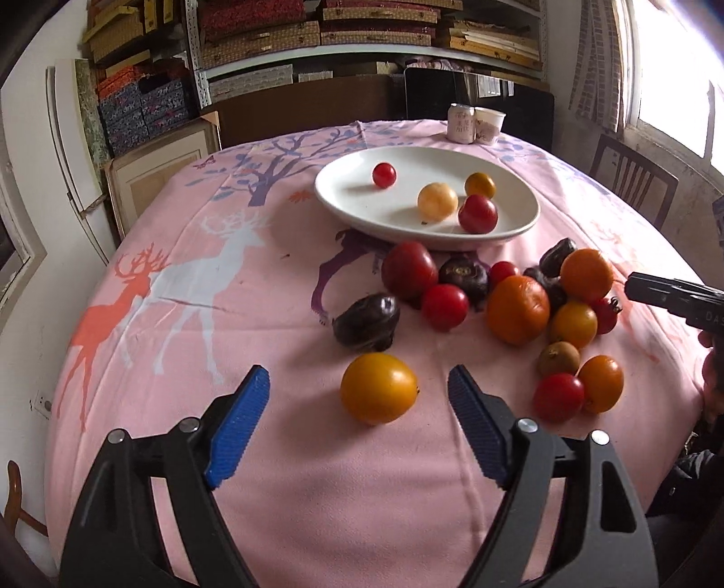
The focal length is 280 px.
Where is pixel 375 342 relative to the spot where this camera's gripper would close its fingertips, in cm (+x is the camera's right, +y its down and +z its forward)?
(1.1, -0.7, 4.3)

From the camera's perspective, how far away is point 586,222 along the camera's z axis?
285 mm

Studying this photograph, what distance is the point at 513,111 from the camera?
107.3 centimetres

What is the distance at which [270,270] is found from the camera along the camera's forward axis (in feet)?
0.784

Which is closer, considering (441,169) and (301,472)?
(301,472)

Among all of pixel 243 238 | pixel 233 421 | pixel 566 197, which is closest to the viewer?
pixel 233 421

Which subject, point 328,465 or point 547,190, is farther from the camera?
point 547,190

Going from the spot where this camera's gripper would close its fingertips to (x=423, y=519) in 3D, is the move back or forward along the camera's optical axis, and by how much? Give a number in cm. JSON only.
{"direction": "back", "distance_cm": 3.3}

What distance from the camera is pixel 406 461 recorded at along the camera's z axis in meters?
0.123

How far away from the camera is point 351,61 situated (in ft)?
3.306

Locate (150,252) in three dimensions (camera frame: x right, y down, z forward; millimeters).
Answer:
(-258, -57, 272)

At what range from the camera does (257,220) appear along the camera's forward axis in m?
0.305

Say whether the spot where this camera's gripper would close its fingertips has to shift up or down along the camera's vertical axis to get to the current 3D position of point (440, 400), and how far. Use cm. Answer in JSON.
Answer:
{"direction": "down", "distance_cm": 2.4}

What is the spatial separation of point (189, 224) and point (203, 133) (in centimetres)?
100.3

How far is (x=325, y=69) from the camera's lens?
3.364ft

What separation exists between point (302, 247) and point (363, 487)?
211 mm

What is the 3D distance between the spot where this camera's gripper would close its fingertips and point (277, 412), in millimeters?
58

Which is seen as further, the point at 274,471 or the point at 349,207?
the point at 349,207

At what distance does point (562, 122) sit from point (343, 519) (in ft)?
6.373

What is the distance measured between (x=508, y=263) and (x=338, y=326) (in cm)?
13.9

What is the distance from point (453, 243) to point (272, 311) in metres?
0.149

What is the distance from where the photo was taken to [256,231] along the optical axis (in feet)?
0.936

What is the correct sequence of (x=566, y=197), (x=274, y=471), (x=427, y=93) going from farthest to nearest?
(x=427, y=93)
(x=566, y=197)
(x=274, y=471)

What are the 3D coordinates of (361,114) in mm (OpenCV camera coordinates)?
(14, -853, 1094)

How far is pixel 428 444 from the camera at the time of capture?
5.09 inches

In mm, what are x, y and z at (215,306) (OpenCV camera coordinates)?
(-118, 7, 209)

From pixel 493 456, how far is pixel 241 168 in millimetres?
569
